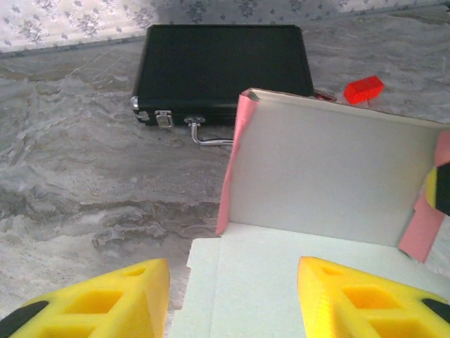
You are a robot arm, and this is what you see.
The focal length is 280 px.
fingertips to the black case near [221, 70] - 424 mm
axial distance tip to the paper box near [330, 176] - 161 mm
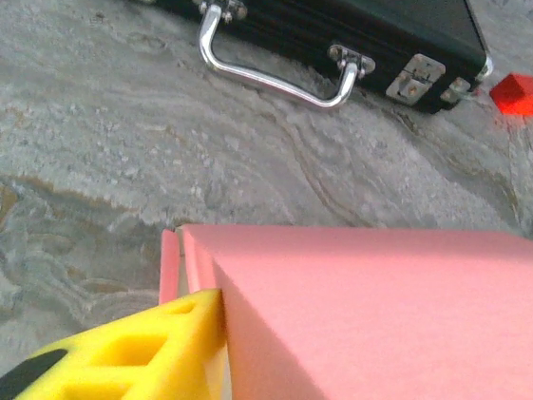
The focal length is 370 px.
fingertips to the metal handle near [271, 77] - 179 mm
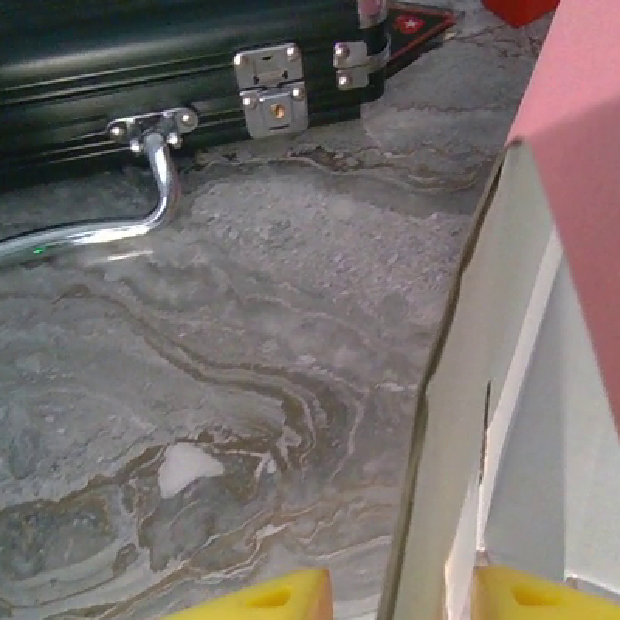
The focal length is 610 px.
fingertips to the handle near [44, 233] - 221 mm
